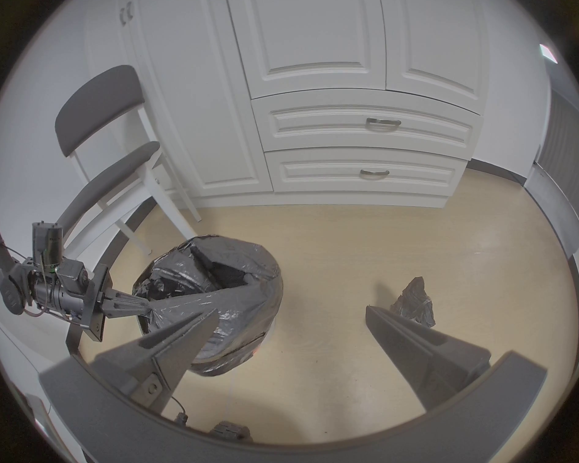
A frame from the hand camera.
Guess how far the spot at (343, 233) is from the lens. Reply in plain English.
Roughly 569mm from the viewpoint.
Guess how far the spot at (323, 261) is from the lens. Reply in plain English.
Roughly 509mm from the viewpoint.
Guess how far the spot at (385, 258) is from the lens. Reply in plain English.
Roughly 476mm from the viewpoint.
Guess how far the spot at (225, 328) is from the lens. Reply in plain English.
Roughly 166mm from the viewpoint.
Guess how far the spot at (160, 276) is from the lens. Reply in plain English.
Roughly 255mm from the viewpoint.
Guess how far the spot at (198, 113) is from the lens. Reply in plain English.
Roughly 431mm from the viewpoint.
